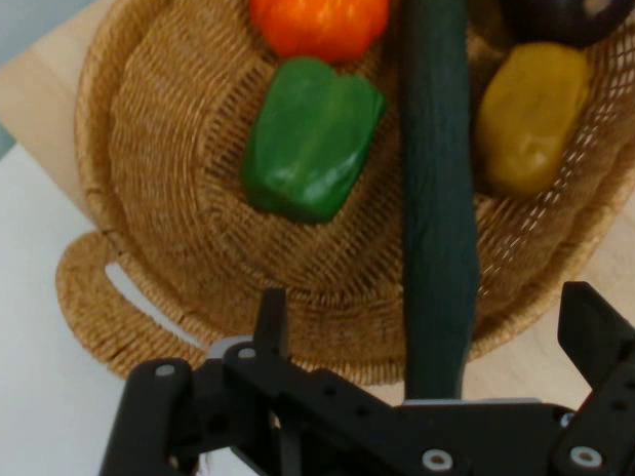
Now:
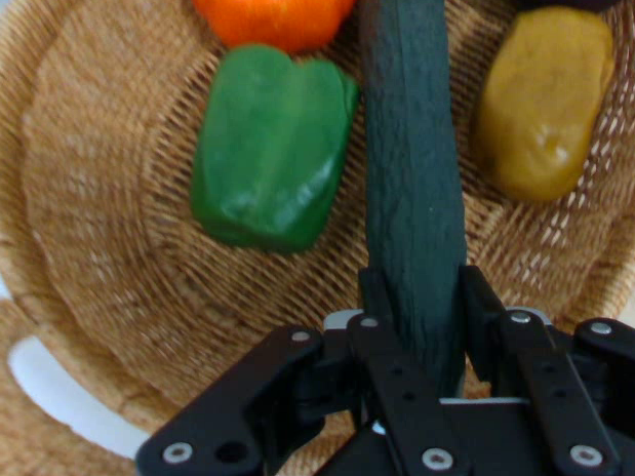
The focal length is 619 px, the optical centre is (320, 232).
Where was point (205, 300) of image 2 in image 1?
[241, 255]
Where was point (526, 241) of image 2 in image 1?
[509, 227]
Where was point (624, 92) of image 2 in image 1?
[599, 114]
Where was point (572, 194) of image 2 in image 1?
[550, 192]
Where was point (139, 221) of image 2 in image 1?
[191, 188]
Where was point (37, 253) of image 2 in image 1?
[118, 204]
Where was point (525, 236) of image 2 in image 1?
[508, 223]
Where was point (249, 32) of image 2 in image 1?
[294, 43]
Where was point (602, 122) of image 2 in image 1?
[579, 137]
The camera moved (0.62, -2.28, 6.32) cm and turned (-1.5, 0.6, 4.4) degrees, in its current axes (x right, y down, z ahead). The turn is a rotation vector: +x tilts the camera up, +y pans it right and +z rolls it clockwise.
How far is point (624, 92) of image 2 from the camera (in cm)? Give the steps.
Same point in image 1: (599, 114)
Lens distortion: small
With the camera's turn undone = (599, 114) rotated by (1.5, -0.6, -4.4) degrees = (582, 77)
Shift in x = 582 - 624 = -42 px
Pixels from centre = 582 - 320 = 262 px
Depth = (focal length * move right - pixels from centre * move ahead) / shift = (619 * 0.62 - 262 * 6.32) / (-42) = (383.78 - 1655.84) / (-42) = -1272.06 / (-42) = 30.3 cm
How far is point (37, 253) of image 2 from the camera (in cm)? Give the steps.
Same point in image 1: (118, 204)
Lens distortion: small
With the camera's turn undone = (118, 204) rotated by (1.5, -0.6, -4.4) degrees = (108, 204)
Shift in x = 108 - 37 = 71 px
Pixels from centre = 108 - 320 = -212 px
Depth = (focal length * move right - pixels from centre * move ahead) / shift = (619 * 0.62 - (-212) * 6.32) / 71 = (383.78 - (-1339.84)) / 71 = 1723.62 / 71 = 24.3 cm
